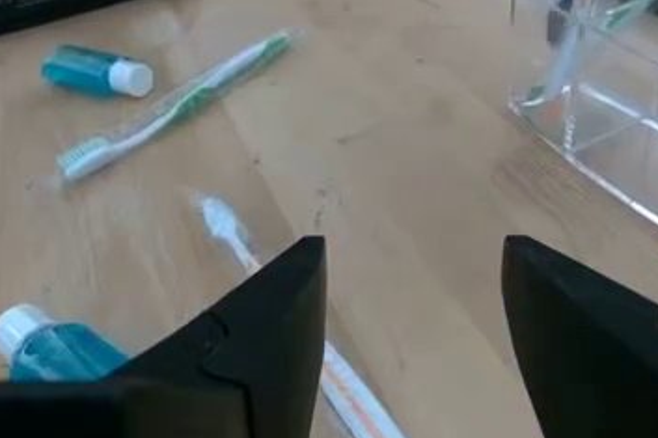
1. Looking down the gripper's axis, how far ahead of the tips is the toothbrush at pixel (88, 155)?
23 cm.
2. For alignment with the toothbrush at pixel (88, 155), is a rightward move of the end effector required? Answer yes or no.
No.
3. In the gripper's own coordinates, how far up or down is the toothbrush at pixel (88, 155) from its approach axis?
Down: 7 cm.
